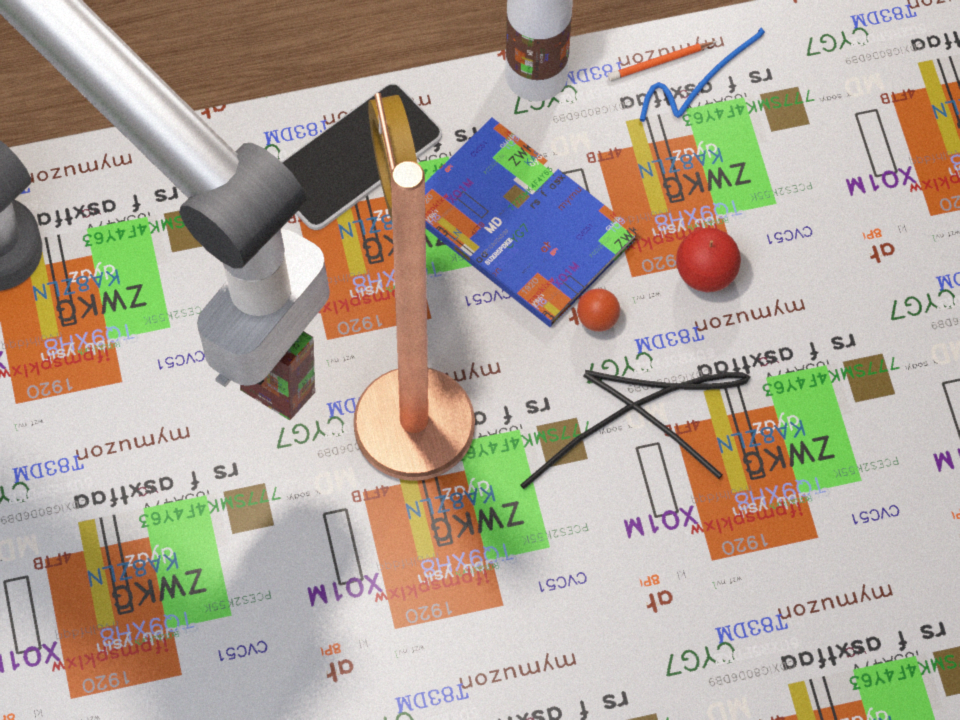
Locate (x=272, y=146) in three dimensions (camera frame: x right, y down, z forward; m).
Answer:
(-0.196, -0.202, 2.974)

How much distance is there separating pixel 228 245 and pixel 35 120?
1393 mm

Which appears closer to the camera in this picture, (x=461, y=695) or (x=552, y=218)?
(x=461, y=695)

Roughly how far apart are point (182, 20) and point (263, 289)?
4.482 ft

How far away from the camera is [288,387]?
2564 millimetres

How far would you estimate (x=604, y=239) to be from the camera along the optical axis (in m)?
2.919

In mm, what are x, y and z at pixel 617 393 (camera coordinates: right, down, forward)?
(125, 31, 2862)

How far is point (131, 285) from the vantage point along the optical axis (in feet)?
9.549

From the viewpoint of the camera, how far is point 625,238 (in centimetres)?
291.9

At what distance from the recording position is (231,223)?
7.647 ft

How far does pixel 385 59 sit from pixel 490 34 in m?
0.129

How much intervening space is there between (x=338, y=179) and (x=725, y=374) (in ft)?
1.341

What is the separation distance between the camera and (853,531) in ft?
9.228

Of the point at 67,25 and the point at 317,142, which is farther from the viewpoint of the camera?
the point at 317,142

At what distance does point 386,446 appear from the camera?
2.829 m

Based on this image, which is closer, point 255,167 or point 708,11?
point 255,167

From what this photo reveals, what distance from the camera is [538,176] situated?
9.667 ft
